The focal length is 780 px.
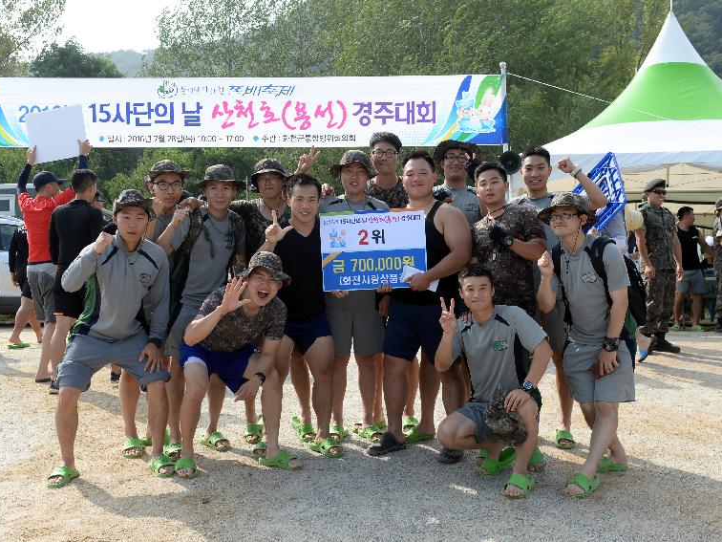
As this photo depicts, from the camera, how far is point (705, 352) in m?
10.6

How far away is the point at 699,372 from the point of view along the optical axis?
9125mm

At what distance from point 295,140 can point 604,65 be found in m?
29.4

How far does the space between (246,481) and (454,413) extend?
144 cm

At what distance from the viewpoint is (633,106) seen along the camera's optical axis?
14.0 metres

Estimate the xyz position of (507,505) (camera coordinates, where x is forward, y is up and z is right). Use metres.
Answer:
(4.68, -1.40, 0.88)

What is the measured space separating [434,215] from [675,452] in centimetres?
250

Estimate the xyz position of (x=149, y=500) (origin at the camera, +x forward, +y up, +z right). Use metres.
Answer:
(4.78, -1.41, -1.30)

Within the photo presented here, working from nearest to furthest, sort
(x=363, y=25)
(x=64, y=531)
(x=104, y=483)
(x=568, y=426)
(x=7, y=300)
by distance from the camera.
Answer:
(x=64, y=531) < (x=104, y=483) < (x=568, y=426) < (x=7, y=300) < (x=363, y=25)

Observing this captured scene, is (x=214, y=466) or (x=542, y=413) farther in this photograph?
(x=542, y=413)

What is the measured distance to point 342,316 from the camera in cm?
588

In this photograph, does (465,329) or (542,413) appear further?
(542,413)

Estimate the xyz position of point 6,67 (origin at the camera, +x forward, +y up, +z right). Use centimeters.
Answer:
(3562, 936, -1633)

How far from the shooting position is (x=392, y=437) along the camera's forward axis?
5.70 m

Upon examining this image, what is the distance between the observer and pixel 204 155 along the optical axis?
3352 centimetres

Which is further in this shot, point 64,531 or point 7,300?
point 7,300

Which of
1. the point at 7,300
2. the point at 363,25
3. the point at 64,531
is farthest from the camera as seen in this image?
the point at 363,25

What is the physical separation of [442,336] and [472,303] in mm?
425

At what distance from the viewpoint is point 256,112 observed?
12380 millimetres

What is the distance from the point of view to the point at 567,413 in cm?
603

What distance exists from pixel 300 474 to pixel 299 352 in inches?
41.7

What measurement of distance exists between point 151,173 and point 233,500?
2.43 meters

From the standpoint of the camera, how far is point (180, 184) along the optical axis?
19.3ft
